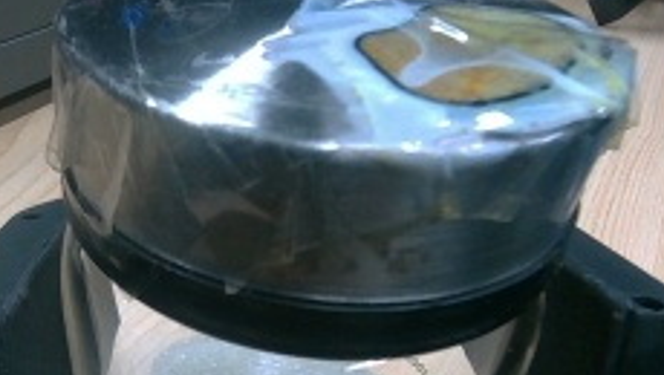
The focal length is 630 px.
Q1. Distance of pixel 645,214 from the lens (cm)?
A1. Around 23.0 cm.

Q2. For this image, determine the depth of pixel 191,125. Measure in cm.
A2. The depth is 5.4 cm.

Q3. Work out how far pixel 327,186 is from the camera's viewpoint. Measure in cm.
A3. Approximately 5.5 cm.

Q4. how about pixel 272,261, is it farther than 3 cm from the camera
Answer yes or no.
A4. yes

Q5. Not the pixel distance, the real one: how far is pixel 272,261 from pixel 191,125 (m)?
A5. About 0.015 m.

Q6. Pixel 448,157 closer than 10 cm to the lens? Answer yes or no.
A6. yes

